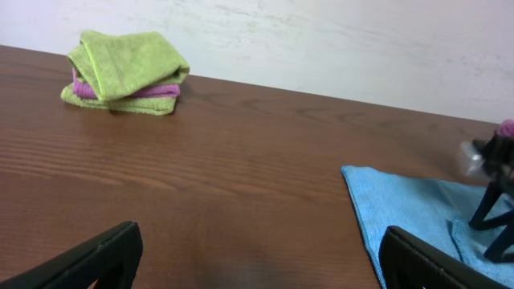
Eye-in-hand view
To bring the tool in line with the green cloth near (157, 105), nudge it left.
The off-center distance of the blue cloth near (426, 205) from the gripper centerline is 246 mm to the right.
Seen from the camera, the green cloth near (157, 105) lies at a depth of 431 mm.
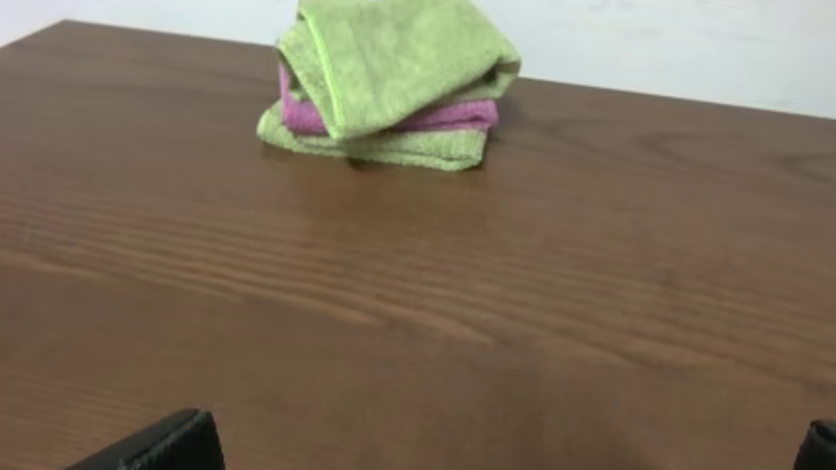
To bring the tool in line with the green cloth near (397, 52), nudge it left.
Seen from the camera, the green cloth near (397, 52) lies at a depth of 448 mm.
